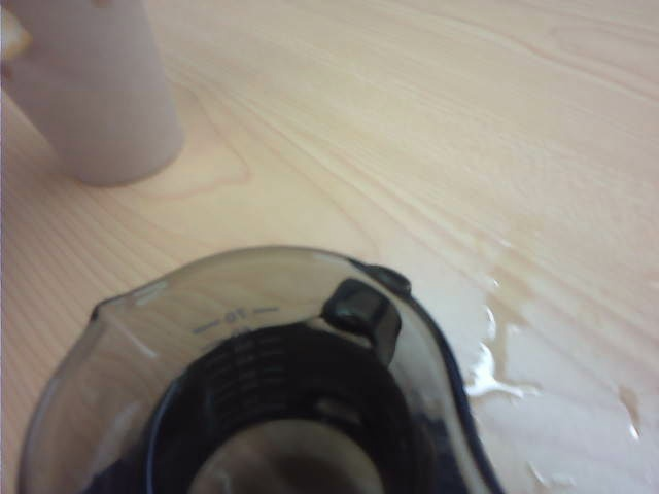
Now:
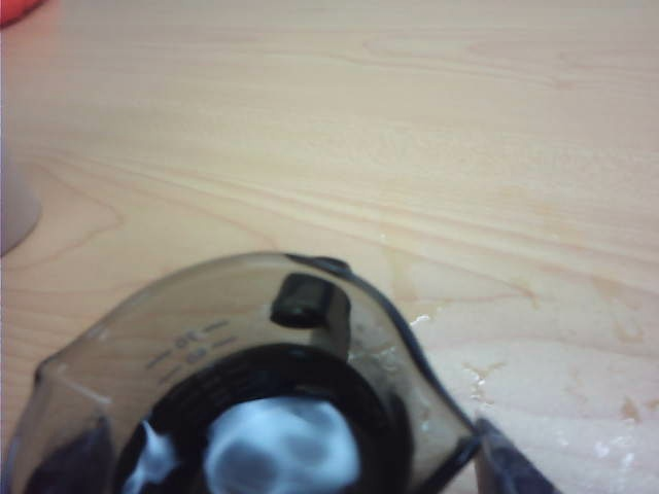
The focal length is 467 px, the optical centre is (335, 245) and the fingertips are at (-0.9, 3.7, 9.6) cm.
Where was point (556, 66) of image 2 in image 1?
out of view
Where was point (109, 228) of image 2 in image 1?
[235, 182]
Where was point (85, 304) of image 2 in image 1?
[192, 252]
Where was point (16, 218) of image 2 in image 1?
[160, 143]
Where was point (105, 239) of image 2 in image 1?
[229, 192]
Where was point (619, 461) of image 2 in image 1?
out of view
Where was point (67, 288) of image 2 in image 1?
[183, 232]
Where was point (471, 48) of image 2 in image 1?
out of view
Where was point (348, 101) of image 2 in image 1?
[511, 102]
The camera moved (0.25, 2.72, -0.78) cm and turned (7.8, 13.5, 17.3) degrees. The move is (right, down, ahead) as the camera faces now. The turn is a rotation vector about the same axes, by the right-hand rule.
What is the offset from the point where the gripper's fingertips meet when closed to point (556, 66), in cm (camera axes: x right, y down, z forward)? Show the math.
In image 1: out of view, so can't triangulate
Depth: about 25.0 cm
Right of the camera: about 11.7 cm
Down from the camera: about -9.5 cm
From the fingertips = (right, down, depth) - fingertips = (11.7, -9.5, 25.0) - (-0.9, 3.7, 9.6) = (12.6, -13.2, 15.4) cm
Between the fingers? no
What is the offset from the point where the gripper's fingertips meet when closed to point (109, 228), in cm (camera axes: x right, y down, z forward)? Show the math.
In image 1: (235, 182)
Lens distortion: small
With the camera's turn undone = (235, 182) rotated by (-7.8, -13.5, -17.3) degrees = (108, 295)
Disparity in y = 295 - 228 = 67 px
Pixels from centre = 295 - 245 = 50 px
Depth = (focal length * move down - pixels from centre * move ahead) / disparity = (467 * 2.72 - 50 * (-0.78)) / 67 = (1270.24 - (-39)) / 67 = 1309.24 / 67 = 19.5 cm
Right of the camera = (x - centre x) * depth / focal length = (109 - 335) * 19.5 / 467 = -9.4 cm
Down from the camera = (y - centre y) * depth / focal length = (228 - 245) * 19.5 / 467 = -0.7 cm
From the fingertips = (right, down, depth) - fingertips = (-9.4, -0.7, 19.5) - (-0.9, 3.7, 9.6) = (-8.5, -4.4, 9.9) cm
Between the fingers? no
